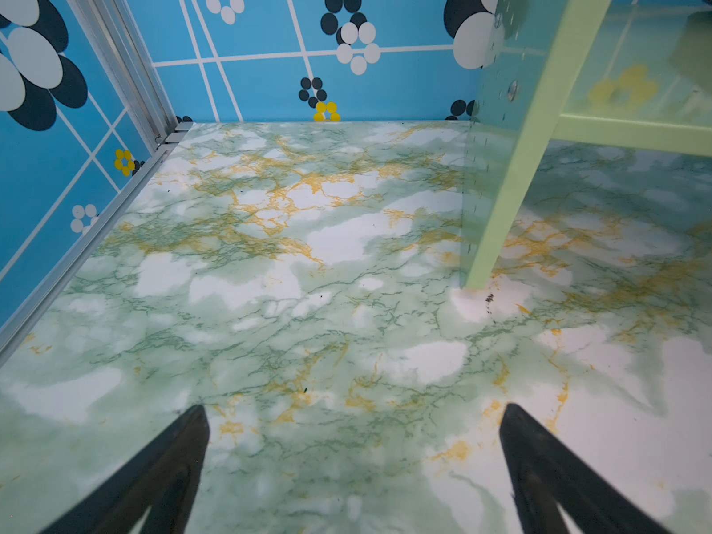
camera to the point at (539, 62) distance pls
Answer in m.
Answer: 0.117 m.
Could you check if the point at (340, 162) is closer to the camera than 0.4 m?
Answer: Yes.
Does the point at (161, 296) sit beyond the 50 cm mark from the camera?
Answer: No.
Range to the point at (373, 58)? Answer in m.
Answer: 0.370 m.
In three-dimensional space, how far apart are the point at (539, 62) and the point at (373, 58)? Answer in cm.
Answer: 31.0 cm.
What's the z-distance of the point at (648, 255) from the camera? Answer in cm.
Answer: 24.4 cm.
